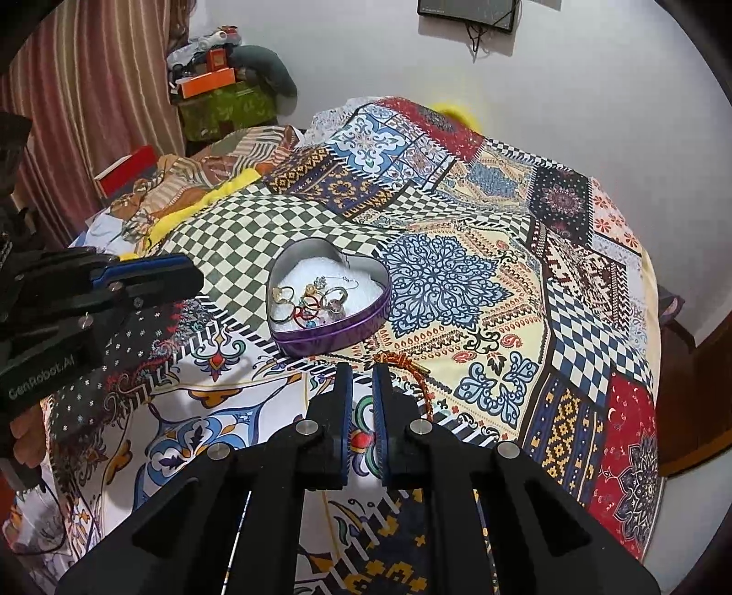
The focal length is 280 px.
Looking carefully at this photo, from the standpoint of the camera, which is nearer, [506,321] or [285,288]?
[506,321]

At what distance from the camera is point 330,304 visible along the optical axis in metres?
0.21

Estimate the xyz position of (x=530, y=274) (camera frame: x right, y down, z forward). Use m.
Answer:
(0.169, -0.028, 0.237)

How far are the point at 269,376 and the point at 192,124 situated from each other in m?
1.70

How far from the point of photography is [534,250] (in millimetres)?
296

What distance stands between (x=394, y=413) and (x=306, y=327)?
123 millimetres

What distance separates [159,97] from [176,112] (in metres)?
0.16

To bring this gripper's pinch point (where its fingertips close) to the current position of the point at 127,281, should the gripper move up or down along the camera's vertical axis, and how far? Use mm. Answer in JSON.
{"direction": "up", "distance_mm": 46}

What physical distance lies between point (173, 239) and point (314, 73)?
1420 mm

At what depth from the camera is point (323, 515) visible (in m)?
0.11

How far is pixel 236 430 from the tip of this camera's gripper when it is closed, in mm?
82

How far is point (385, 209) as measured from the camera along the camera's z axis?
1.250ft

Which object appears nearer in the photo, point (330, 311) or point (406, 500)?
point (406, 500)

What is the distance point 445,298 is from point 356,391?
0.12m

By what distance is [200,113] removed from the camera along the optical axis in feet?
3.59

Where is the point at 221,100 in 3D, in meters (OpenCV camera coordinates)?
(-0.676, -1.010, 1.029)

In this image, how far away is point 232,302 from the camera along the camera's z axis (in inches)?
9.70

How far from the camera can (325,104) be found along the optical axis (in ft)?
4.14

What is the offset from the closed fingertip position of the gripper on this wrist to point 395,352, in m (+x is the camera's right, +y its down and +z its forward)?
(0.027, -0.002, 0.068)

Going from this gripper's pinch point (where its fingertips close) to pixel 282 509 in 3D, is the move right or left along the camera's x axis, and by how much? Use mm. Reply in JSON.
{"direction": "left", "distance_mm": 17}

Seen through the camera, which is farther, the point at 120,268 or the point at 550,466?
the point at 550,466

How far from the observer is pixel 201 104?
1035 mm

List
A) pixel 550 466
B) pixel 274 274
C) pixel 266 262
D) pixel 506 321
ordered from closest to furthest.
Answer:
1. pixel 550 466
2. pixel 506 321
3. pixel 274 274
4. pixel 266 262

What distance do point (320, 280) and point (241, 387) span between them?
104 mm

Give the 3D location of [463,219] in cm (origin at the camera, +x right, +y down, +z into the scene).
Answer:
(13.1, -10.1, 31.7)

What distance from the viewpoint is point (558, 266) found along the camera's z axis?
0.953 feet

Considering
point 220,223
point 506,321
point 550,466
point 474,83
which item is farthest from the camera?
point 474,83
